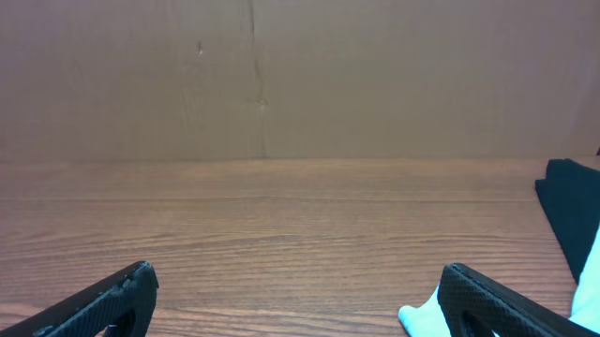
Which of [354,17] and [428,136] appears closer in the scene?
[354,17]

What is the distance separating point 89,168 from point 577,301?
80.4cm

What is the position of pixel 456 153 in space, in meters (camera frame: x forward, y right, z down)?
(0.619, 0.324, -0.029)

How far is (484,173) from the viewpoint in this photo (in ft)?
1.822

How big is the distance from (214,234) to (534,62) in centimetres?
61.7

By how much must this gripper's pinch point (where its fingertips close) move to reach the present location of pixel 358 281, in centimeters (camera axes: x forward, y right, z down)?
(23.9, 6.7, 9.1)

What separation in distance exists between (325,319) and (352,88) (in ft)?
1.357

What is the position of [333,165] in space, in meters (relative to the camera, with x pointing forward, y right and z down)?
(0.609, 0.072, -0.004)

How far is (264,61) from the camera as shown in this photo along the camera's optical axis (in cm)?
55.7

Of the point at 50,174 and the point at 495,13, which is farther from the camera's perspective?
the point at 50,174

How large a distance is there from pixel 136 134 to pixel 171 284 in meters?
0.404

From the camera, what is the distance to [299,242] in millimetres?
397

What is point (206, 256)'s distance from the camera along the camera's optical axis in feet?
1.245

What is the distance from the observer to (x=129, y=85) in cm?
58.7

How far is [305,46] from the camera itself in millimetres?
542

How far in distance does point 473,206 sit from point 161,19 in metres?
0.603

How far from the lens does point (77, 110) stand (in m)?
0.615

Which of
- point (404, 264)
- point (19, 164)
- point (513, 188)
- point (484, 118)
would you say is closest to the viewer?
point (404, 264)

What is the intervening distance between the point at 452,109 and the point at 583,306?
38.7cm

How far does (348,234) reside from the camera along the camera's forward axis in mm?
410

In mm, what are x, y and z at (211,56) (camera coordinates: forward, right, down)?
(556, -158, -203)

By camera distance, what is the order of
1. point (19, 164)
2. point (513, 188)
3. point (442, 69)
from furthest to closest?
point (19, 164) → point (442, 69) → point (513, 188)

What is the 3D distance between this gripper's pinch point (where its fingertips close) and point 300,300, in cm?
24.2

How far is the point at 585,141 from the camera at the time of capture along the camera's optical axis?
1.956 feet

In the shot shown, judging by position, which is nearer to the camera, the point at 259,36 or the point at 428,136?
the point at 259,36

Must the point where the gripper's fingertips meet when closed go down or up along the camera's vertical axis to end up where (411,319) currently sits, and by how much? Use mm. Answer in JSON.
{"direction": "down", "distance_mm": 104}

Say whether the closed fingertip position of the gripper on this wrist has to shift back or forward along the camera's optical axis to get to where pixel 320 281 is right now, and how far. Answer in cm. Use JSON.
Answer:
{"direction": "forward", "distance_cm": 24.1}
